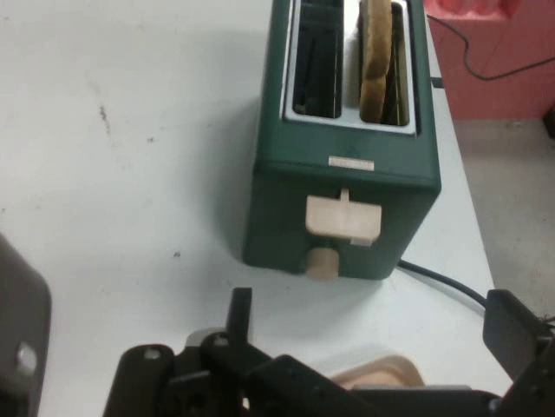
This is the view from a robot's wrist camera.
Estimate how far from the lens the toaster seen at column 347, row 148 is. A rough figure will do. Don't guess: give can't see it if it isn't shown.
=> 14 inches
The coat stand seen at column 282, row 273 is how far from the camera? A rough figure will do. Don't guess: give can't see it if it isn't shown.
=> can't see it
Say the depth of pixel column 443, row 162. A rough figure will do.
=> 22 inches
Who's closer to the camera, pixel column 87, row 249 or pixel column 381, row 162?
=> Pixel column 381, row 162
